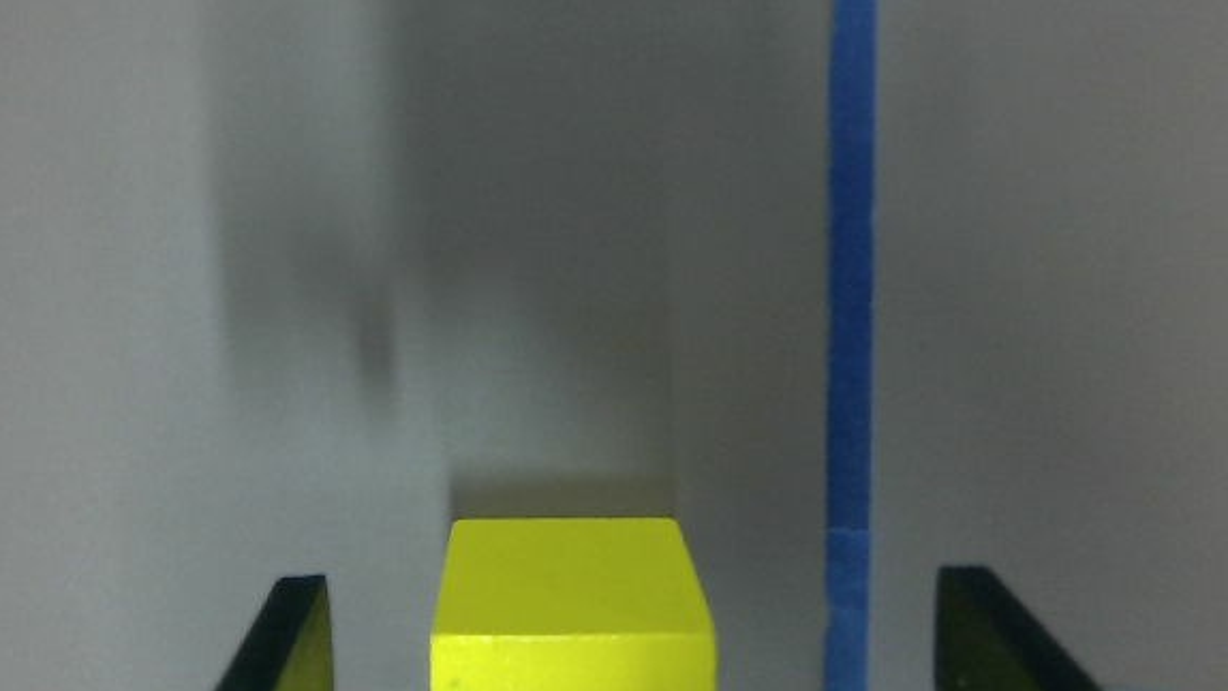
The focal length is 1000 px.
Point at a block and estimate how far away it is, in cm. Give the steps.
Position in the image: (574, 630)
Endpoints: (433, 632), (713, 632)
Size in the image = 713 − 433 = 280 px
Real size ≈ 4.9 cm
Depth = focal length × real size ÷ size in the image = 1000 × 4.9 ÷ 280 = 17.5 cm
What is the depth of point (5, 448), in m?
0.216
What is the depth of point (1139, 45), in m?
0.208
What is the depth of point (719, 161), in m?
0.210
